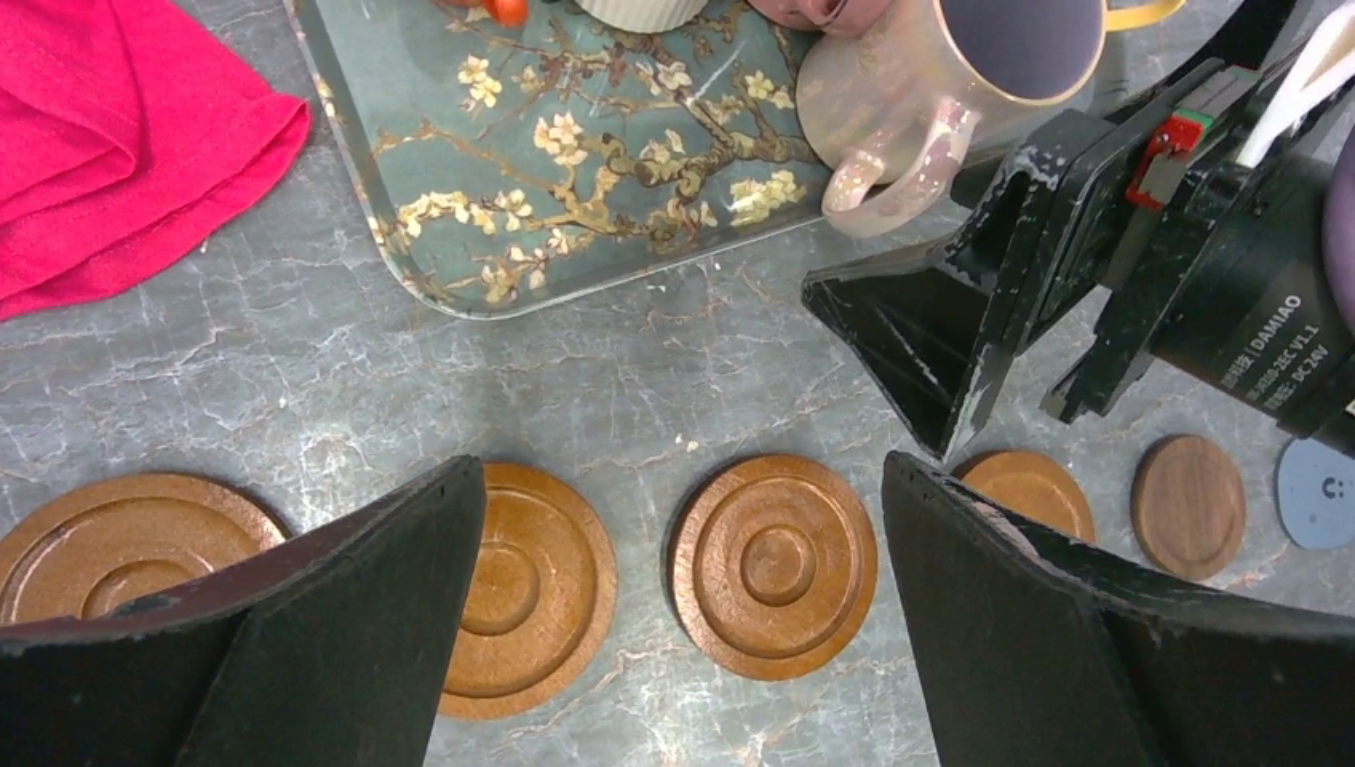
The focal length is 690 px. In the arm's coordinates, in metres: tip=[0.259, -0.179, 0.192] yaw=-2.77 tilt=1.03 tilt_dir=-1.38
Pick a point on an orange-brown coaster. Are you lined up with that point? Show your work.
Orange-brown coaster: pixel (774, 542)
Going straight down, the gripper lands at: (567, 470)
Error right in the image ≈ 0.102 m
Error up in the image ≈ -0.035 m
Image right, in the arm's axes = (cos(yaw), sin(yaw)) = (cos(-2.77), sin(-2.77)) = (-0.932, -0.363)
Image up, in the arm's axes = (-sin(yaw), cos(yaw)) = (0.363, -0.932)
Move = error right × image right + error up × image up = 0.102 × (-0.932, -0.363) + (-0.035) × (0.363, -0.932) = (-0.108, -0.004) m
Goal = tip + move = (0.259, -0.179) + (-0.108, -0.004) = (0.151, -0.183) m
Distance to move = √((-0.108)² + (-0.004)²) = 0.108 m
Lined up (within 0.02 m)? 0.108 ≥ 0.02, so no
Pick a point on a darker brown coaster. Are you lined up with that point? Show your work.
Darker brown coaster: pixel (143, 531)
Going straight down, the gripper lands at: (567, 470)
Error right in the image ≈ -0.164 m
Error up in the image ≈ -0.023 m
Image right, in the arm's axes = (cos(yaw), sin(yaw)) = (cos(-2.77), sin(-2.77)) = (-0.932, -0.363)
Image up, in the arm's axes = (-sin(yaw), cos(yaw)) = (0.363, -0.932)
Move = error right × image right + error up × image up = -0.164 × (-0.932, -0.363) + (-0.023) × (0.363, -0.932) = (0.144, 0.081) m
Goal = tip + move = (0.259, -0.179) + (0.144, 0.081) = (0.403, -0.098) m
Distance to move = √(0.144² + 0.081²) = 0.165 m
Lined up (within 0.02 m)? 0.165 ≥ 0.02, so no
